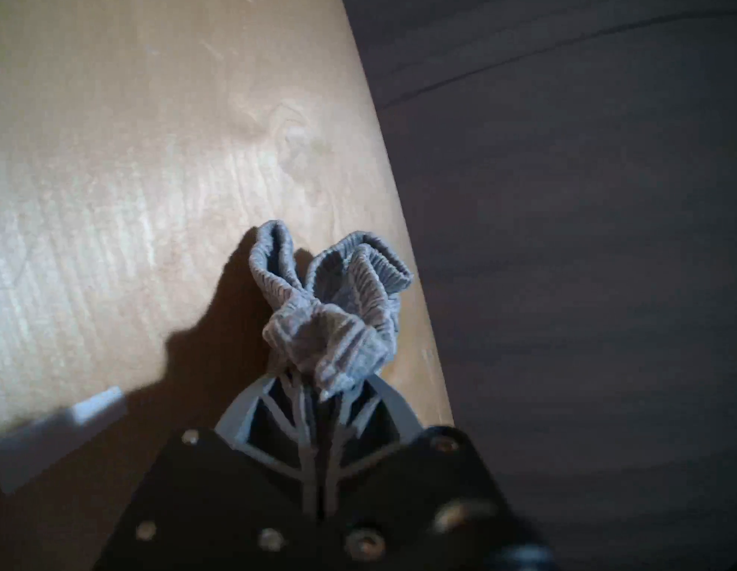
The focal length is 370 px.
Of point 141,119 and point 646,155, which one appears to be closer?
point 141,119

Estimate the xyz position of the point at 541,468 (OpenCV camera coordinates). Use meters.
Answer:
(0.496, 0.521, 1.013)

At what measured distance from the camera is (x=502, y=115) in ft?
2.563

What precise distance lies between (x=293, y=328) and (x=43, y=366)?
78mm

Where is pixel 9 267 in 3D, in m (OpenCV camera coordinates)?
(-0.102, -0.004, 0.082)

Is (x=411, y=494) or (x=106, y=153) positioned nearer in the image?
(x=411, y=494)

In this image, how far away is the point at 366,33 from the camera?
81.0cm

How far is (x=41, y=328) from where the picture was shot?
89 mm

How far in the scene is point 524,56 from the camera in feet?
2.385

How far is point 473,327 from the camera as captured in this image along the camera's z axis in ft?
3.146

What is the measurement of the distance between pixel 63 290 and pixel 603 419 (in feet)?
3.701

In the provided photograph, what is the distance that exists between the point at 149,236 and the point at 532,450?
1137 mm

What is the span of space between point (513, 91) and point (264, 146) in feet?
2.477

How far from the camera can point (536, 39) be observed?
2.317ft

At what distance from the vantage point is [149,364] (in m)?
0.120

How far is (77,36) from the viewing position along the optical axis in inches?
3.99

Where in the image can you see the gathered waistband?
(322,308)

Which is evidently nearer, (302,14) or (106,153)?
(106,153)
